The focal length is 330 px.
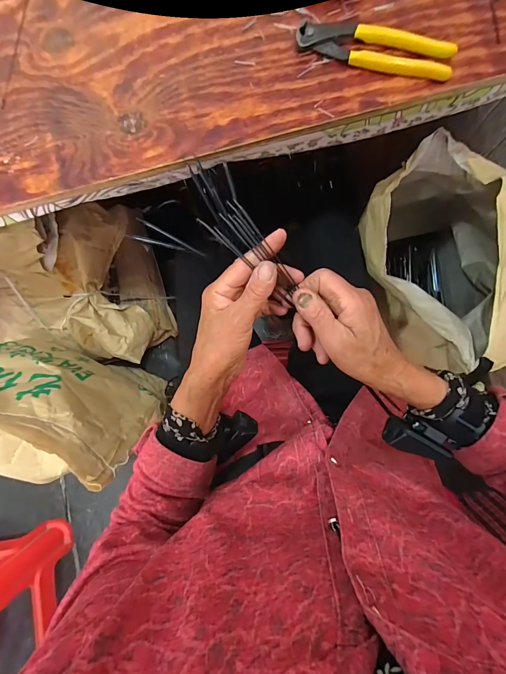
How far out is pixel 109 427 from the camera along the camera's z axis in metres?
0.62

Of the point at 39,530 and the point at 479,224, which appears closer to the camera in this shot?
the point at 479,224

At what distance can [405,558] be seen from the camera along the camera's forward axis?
21.3cm

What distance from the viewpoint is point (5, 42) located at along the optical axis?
39.8cm

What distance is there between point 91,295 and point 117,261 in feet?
0.58

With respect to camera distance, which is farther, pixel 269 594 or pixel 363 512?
pixel 363 512

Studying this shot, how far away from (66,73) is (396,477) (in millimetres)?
583

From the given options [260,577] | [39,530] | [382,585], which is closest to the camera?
[382,585]

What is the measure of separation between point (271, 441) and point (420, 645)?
26.8cm

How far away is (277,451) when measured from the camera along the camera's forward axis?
34.7cm

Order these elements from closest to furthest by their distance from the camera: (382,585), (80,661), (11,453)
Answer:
(80,661) → (382,585) → (11,453)

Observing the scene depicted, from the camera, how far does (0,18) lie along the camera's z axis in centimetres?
39.9

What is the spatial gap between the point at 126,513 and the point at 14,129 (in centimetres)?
45.6

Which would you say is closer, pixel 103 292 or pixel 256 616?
pixel 256 616

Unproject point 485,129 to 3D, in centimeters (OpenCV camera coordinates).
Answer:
(59.9, -53.6, 84.5)

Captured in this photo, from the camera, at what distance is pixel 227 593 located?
0.691 feet

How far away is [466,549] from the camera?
24.3cm

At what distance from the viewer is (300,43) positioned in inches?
14.06

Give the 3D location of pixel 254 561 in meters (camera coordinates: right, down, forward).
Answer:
(0.001, 0.162, 0.236)

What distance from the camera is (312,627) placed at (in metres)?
0.18

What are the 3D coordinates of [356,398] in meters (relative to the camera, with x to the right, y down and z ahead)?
(0.133, 0.080, 0.425)

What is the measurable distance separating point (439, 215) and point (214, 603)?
1.00 metres

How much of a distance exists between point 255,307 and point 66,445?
1.285 feet
